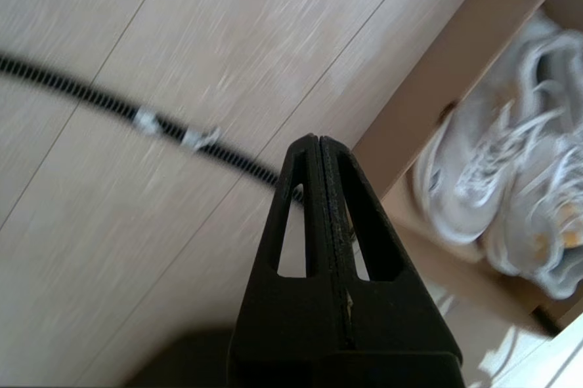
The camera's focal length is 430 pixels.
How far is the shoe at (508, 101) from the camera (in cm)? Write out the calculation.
Actual size: about 27.2 cm
Edge pixels: (430, 228), (556, 26)
Size in the image = sqrt((556 - 430)^2 + (228 - 26)^2) = 238 px
Distance from the camera = focal length * actual size / size in the image = 430 * 27.2 / 238 = 49.1 cm
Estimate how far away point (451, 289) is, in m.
0.47
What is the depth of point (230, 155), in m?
0.53
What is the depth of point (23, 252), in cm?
55.8
